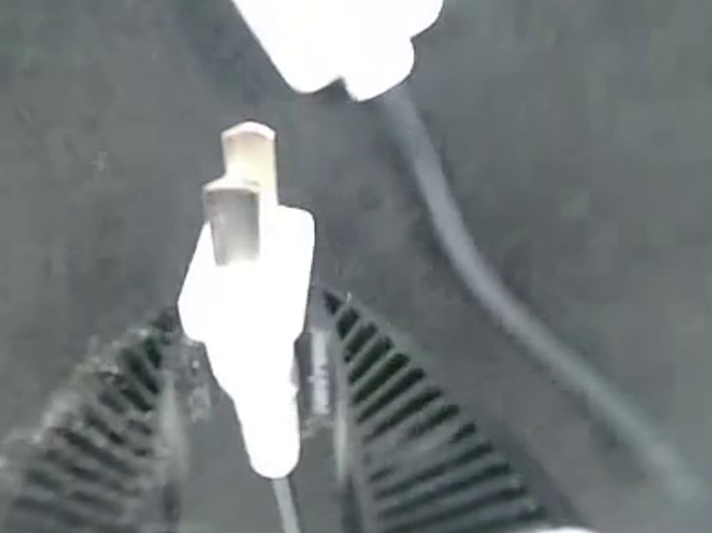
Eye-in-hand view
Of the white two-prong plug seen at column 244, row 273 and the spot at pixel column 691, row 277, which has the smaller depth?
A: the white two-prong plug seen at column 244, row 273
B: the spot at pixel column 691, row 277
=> A
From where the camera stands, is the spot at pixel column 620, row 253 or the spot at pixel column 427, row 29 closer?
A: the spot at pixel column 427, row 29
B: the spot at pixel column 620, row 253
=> A
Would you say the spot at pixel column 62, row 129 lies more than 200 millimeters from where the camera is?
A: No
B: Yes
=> A
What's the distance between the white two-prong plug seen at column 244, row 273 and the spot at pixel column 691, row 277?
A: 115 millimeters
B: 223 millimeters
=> A
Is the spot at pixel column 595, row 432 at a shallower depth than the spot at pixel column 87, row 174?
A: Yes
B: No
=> B
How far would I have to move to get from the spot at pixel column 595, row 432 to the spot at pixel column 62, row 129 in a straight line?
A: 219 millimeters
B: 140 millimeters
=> B
